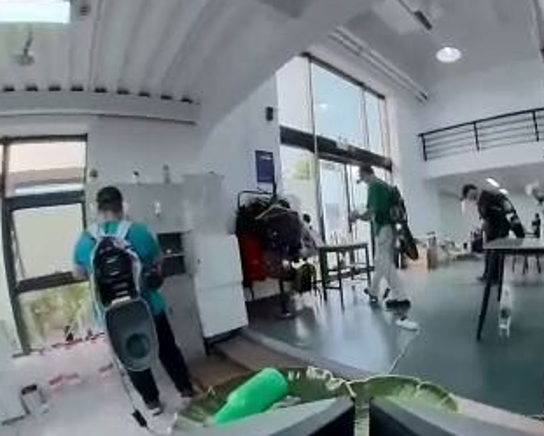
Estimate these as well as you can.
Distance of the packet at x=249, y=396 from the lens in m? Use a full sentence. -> The camera's distance to the packet at x=249, y=396 comes out to 0.22 meters.
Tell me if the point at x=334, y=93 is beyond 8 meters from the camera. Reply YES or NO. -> NO
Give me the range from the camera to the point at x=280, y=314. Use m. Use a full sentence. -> The camera's distance to the point at x=280, y=314 comes out to 3.13 meters.
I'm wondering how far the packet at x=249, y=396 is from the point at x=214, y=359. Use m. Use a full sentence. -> Measured point to point, the point at x=214, y=359 and the packet at x=249, y=396 are 2.62 meters apart.
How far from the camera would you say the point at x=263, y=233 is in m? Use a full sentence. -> The camera is separated from the point at x=263, y=233 by 3.16 meters.
